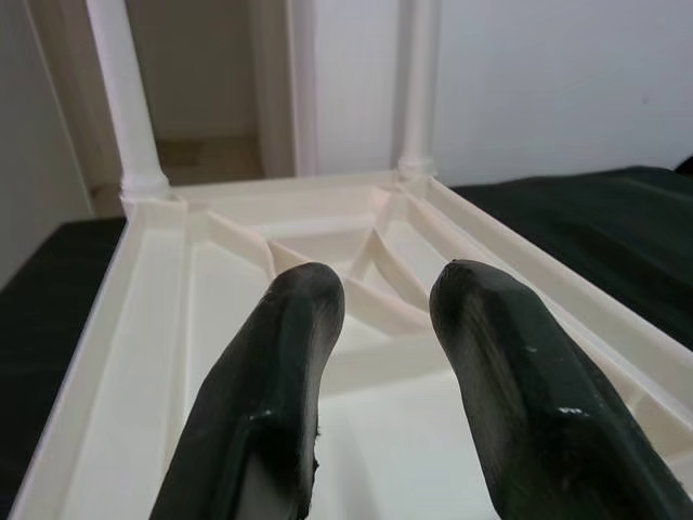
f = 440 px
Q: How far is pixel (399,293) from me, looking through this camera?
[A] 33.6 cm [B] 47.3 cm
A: A
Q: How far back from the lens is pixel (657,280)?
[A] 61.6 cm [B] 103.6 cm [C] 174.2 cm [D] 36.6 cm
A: D
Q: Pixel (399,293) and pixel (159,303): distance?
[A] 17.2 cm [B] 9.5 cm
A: A
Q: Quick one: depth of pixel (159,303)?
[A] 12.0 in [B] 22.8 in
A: A
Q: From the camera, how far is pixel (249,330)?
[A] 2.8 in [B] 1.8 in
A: A
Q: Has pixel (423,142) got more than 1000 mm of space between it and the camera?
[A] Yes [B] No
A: B
